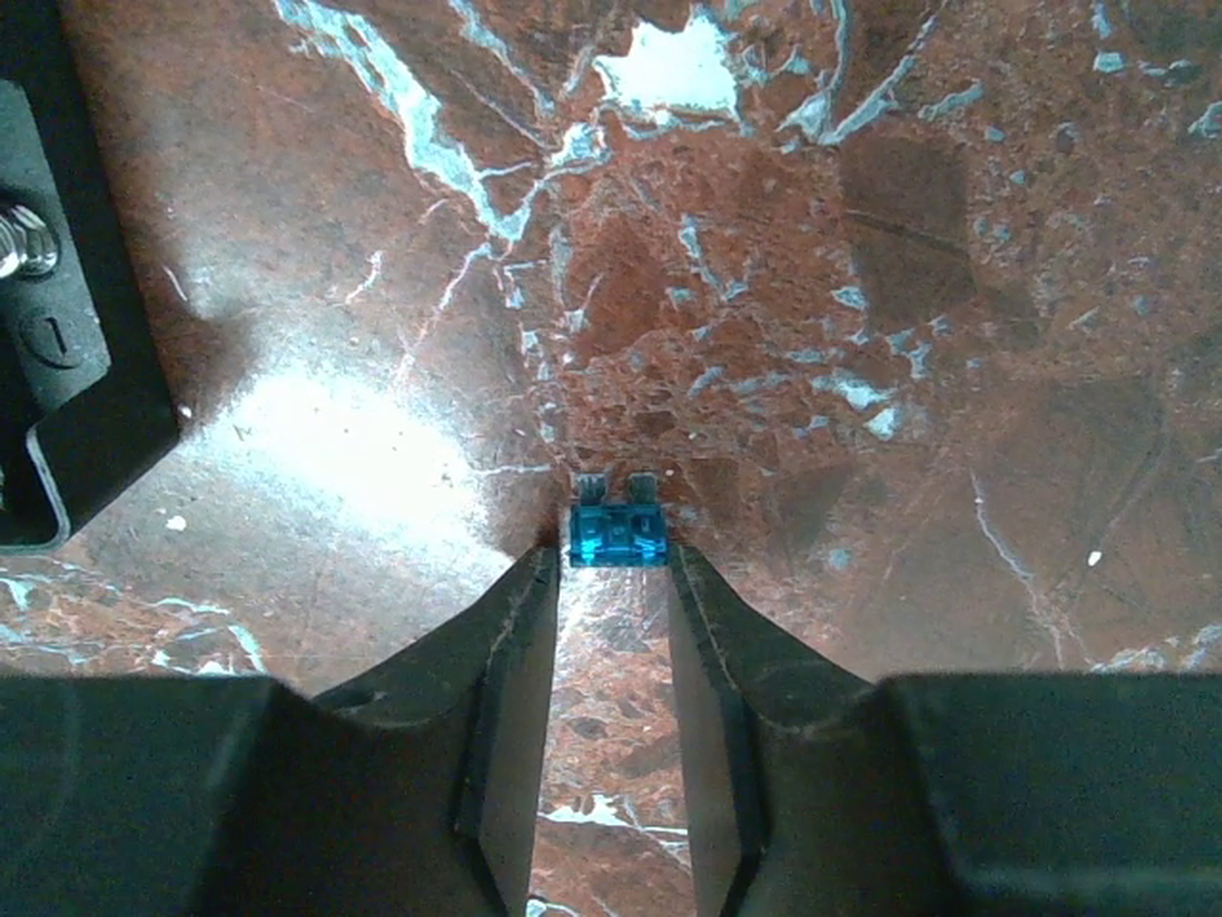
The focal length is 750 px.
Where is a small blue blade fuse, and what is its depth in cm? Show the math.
Pixel: (608, 533)
Edge pixels: (569, 520), (663, 520)
Size in pixels = 663 − 569 = 94 px
Physical size ≈ 1.8 cm
Distance = focal length × physical size ÷ size in pixels = 750 × 1.8 ÷ 94 = 14.4 cm
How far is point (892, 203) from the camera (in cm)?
12.0
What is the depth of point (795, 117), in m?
0.114
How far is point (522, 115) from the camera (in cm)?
11.4
